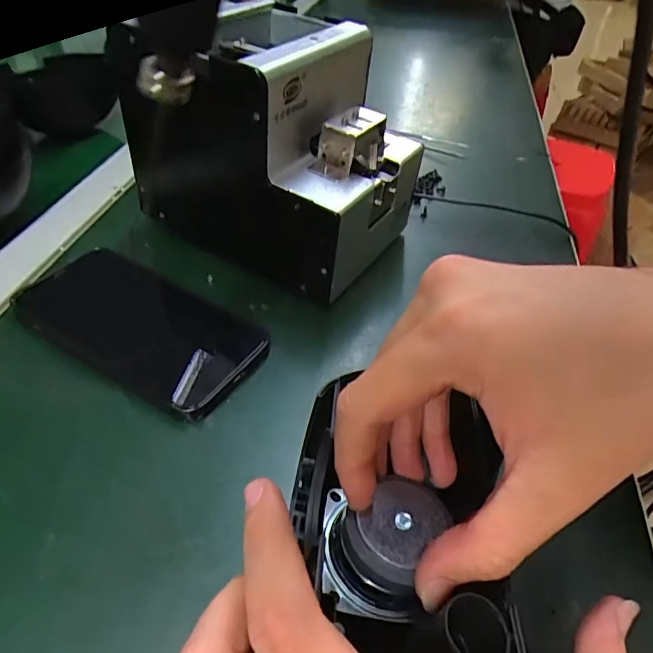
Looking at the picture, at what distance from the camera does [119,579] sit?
0.723 ft

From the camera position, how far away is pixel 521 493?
0.156 m

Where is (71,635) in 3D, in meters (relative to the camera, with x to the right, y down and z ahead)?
(-0.103, 0.125, 0.204)

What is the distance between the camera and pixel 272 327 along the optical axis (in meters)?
0.335

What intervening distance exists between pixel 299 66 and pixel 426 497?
0.815 ft

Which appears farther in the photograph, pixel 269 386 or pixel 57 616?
pixel 269 386

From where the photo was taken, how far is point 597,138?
71.23 inches

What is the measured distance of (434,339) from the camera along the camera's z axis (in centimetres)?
15.0

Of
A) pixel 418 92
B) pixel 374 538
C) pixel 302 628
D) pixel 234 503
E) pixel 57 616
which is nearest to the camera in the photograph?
pixel 302 628

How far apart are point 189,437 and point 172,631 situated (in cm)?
9.3

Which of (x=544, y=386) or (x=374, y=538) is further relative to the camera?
(x=374, y=538)

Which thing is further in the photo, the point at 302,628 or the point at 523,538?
the point at 523,538

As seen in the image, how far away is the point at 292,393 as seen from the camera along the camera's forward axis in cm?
29.7

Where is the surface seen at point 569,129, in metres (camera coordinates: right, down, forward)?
(0.831, -0.674, 1.724)

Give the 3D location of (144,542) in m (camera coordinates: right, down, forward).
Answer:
(-0.084, 0.100, 0.233)

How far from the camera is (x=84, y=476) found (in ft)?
0.831

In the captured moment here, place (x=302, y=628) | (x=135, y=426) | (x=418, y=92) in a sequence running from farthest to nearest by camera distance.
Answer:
(x=418, y=92) → (x=135, y=426) → (x=302, y=628)

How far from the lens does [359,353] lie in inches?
12.70

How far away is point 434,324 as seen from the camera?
15.1cm

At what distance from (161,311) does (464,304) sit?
23.4 centimetres

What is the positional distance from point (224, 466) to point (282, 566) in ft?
0.465

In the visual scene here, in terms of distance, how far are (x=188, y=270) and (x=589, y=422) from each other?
314 mm

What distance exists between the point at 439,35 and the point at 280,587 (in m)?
0.925
